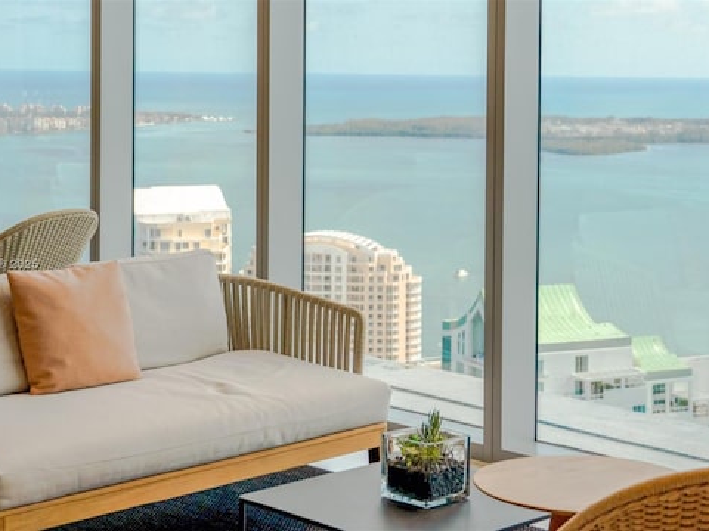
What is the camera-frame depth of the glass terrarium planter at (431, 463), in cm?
328.1
